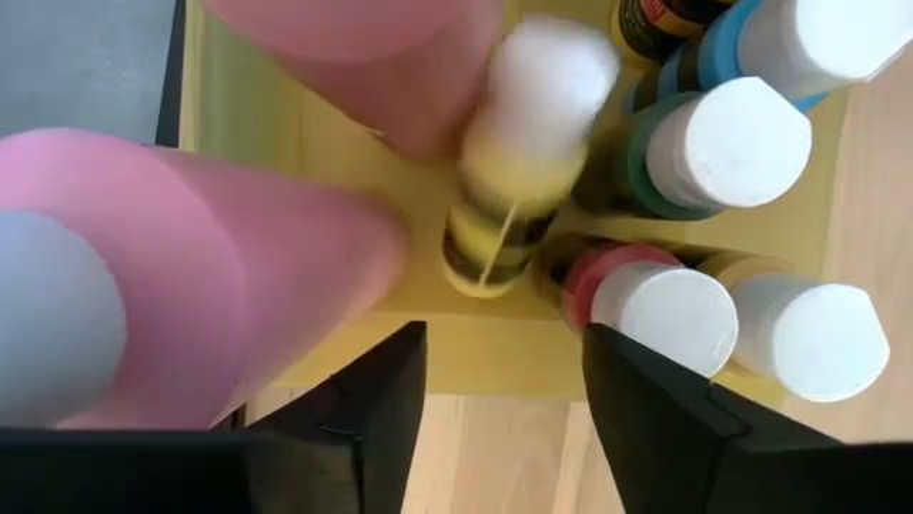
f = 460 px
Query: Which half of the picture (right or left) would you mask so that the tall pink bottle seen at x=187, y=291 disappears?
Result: Left
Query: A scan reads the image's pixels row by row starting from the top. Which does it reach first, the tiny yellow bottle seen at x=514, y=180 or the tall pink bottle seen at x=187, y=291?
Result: The tiny yellow bottle
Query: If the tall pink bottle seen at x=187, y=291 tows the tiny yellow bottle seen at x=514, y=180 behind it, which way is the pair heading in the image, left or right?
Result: Left
